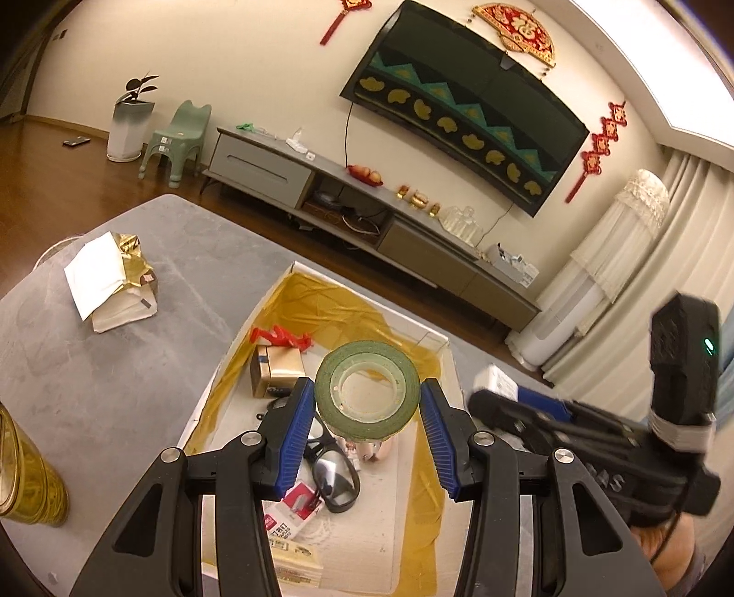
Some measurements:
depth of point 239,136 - 46.8 in
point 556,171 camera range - 53.0 in
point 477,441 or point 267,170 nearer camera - point 477,441
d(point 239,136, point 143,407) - 59.0 in
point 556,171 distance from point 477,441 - 77.7 in
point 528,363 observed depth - 72.5 in
